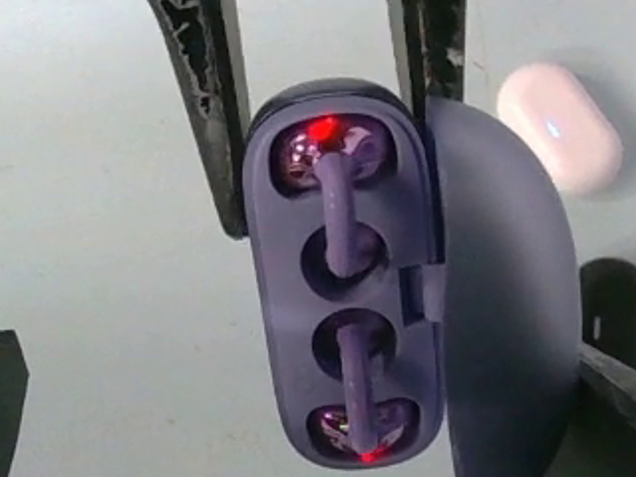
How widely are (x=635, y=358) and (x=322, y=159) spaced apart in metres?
0.29

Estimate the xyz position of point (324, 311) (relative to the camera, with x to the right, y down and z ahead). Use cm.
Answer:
(0.1, 1.1, 12.5)

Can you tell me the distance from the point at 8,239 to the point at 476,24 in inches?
9.98

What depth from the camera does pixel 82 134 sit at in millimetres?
423

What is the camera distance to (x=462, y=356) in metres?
0.11

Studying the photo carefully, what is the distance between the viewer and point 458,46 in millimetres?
121

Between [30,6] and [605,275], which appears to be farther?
[30,6]

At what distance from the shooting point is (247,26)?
1.417 ft

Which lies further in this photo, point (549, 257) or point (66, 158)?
point (66, 158)

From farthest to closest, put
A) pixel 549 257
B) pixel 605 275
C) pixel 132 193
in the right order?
pixel 132 193 → pixel 605 275 → pixel 549 257

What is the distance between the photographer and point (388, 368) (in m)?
0.13

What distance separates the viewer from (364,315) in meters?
0.13

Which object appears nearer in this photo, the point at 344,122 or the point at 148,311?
the point at 344,122

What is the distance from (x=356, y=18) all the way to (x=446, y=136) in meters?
0.33

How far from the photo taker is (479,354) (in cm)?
11.3

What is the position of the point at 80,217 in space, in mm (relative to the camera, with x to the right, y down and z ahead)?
(-117, -10, 414)

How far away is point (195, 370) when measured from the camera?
396 millimetres

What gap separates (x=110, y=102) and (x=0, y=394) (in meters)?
0.31

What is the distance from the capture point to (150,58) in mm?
430

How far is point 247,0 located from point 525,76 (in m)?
0.14

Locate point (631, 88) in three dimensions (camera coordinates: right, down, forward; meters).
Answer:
(0.150, -0.072, 0.419)

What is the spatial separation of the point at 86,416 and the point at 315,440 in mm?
282

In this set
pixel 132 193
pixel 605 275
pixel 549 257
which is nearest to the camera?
pixel 549 257
